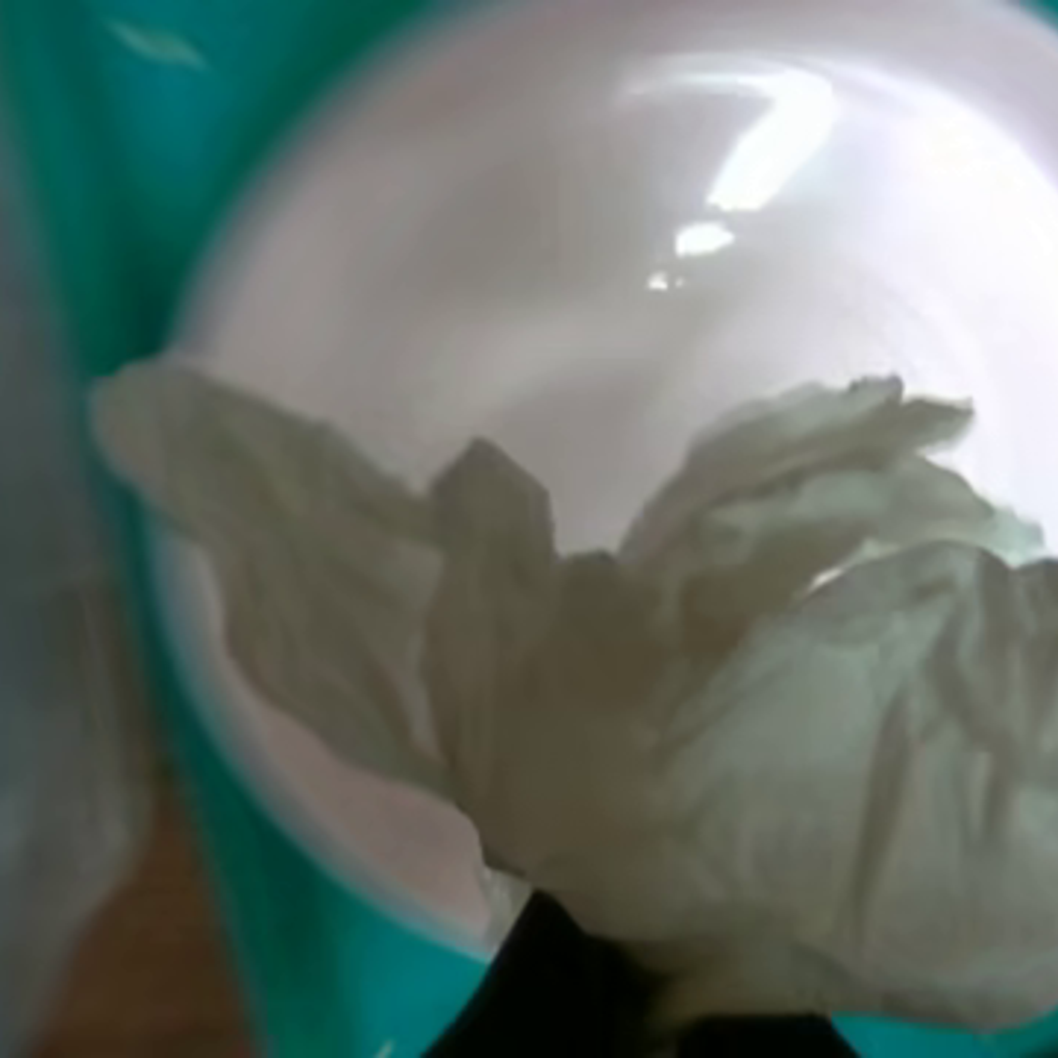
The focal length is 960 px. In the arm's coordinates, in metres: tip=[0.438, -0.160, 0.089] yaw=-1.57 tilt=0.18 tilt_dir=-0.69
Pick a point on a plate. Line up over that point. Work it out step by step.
Plate: pixel (665, 207)
Spot straight below the gripper: (587, 564)
Gap right in the image: about 0.013 m
Gap up in the image: about 0.064 m
Image right, in the arm's axes = (cos(yaw), sin(yaw)) = (cos(-1.57), sin(-1.57)) = (0.001, -1.000)
Image up, in the arm's axes = (-sin(yaw), cos(yaw)) = (1.000, 0.001)
Move = gap right * image right + gap up * image up = 0.013 * (0.001, -1.000) + 0.064 * (1.000, 0.001) = (0.064, -0.013) m
Goal = tip + move = (0.438, -0.160) + (0.064, -0.013) = (0.502, -0.173) m
Length of the move = sqrt(0.064^2 + (-0.013)^2) = 0.065 m
Lined up to begin with (within 0.02 m)? 0.065 >= 0.02, so no
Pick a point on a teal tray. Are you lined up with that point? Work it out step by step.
Teal tray: pixel (157, 86)
Spot straight below the gripper: (587, 564)
Gap right in the image: about -0.067 m
Gap up in the image: about 0.082 m
Image right, in the arm's axes = (cos(yaw), sin(yaw)) = (cos(-1.57), sin(-1.57)) = (0.001, -1.000)
Image up, in the arm's axes = (-sin(yaw), cos(yaw)) = (1.000, 0.001)
Move = gap right * image right + gap up * image up = -0.067 * (0.001, -1.000) + 0.082 * (1.000, 0.001) = (0.082, 0.067) m
Goal = tip + move = (0.438, -0.160) + (0.082, 0.067) = (0.520, -0.093) m
Length of the move = sqrt(0.082^2 + 0.067^2) = 0.106 m
Lined up (within 0.02 m)? 0.106 >= 0.02, so no
